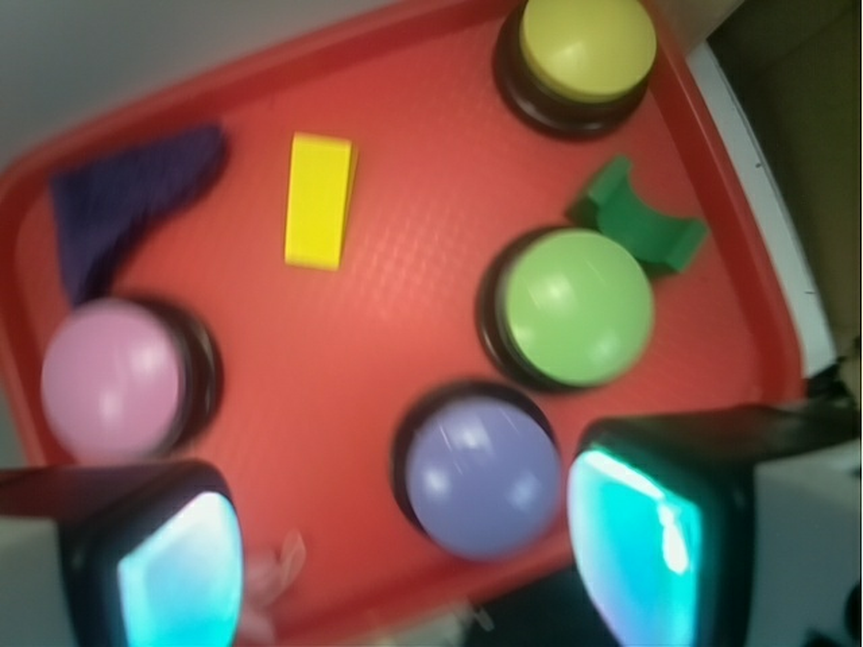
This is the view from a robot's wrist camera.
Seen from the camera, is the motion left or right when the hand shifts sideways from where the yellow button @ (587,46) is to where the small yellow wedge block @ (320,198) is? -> Left
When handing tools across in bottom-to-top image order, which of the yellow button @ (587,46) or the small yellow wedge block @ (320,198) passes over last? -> The yellow button
